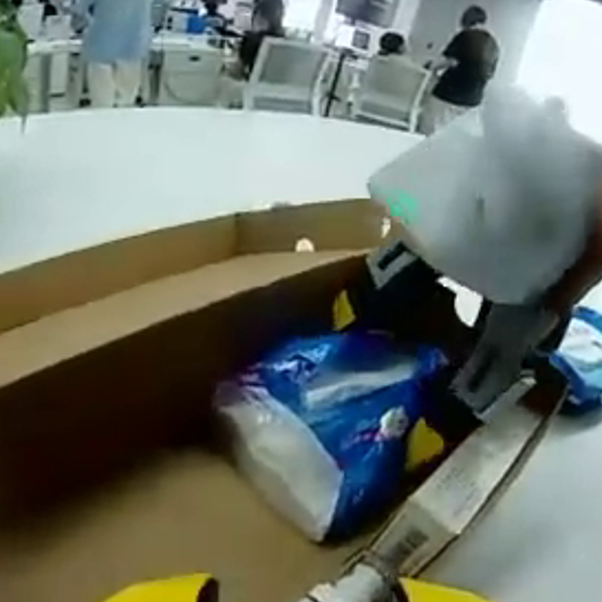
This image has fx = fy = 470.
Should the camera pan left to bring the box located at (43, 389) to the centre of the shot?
Yes.
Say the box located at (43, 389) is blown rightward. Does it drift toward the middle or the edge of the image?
The middle.
